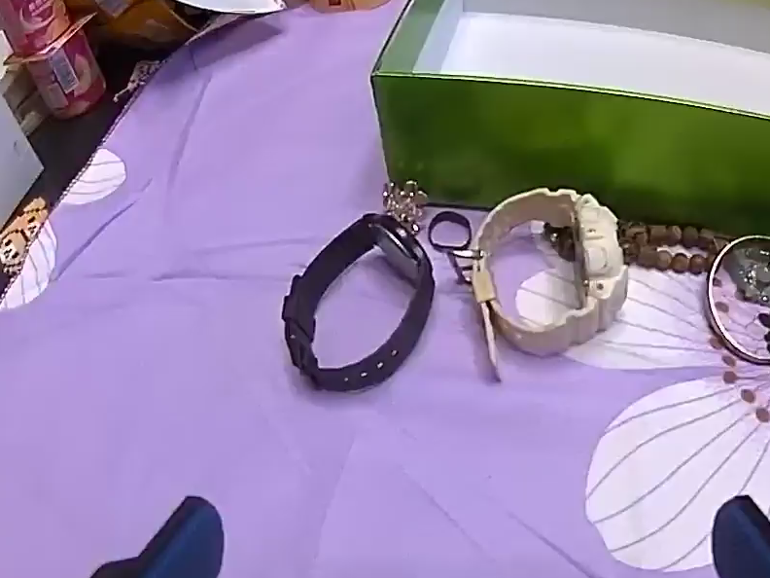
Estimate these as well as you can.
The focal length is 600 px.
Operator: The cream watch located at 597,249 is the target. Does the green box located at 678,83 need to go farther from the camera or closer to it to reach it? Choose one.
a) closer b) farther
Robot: a)
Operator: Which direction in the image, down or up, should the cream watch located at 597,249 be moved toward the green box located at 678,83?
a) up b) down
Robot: a)
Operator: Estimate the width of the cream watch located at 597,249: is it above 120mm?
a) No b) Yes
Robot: a)
